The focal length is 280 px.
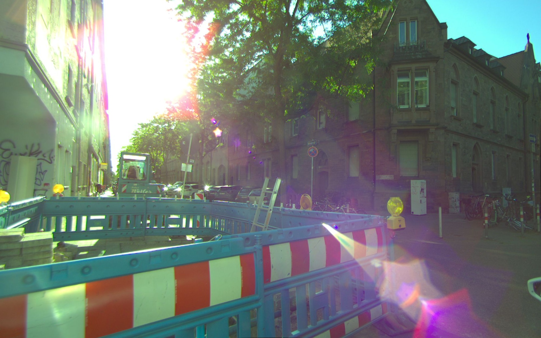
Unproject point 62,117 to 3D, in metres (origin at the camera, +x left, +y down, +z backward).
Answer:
(7.42, -1.81, -9.82)

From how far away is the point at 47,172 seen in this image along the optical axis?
810cm

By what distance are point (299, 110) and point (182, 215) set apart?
321 inches

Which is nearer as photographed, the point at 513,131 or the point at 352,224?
the point at 352,224

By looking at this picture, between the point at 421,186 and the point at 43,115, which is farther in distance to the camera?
the point at 421,186

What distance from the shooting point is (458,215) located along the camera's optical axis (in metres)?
13.2

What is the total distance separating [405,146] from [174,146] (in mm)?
42644

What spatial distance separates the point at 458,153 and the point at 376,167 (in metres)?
5.67

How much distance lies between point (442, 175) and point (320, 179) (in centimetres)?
829

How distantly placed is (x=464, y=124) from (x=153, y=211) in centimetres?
1910

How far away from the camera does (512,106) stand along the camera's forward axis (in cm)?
2396

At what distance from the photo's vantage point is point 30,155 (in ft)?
25.1

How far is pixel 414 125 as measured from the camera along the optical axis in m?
15.0

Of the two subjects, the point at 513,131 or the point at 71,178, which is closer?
the point at 71,178

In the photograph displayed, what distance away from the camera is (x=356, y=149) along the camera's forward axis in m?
17.9

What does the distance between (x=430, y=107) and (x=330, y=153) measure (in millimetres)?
6899

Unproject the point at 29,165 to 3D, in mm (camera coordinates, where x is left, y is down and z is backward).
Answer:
(6473, -148, -7397)

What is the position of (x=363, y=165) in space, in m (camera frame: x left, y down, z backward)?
(-5.62, -0.31, -17.17)

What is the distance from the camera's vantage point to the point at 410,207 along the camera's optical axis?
14686 millimetres

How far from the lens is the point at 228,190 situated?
2209 centimetres

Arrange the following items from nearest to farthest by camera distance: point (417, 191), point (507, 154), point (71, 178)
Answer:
point (71, 178) → point (417, 191) → point (507, 154)

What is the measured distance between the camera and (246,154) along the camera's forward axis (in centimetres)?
3175

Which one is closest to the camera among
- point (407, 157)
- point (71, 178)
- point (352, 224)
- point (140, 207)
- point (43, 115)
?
point (140, 207)
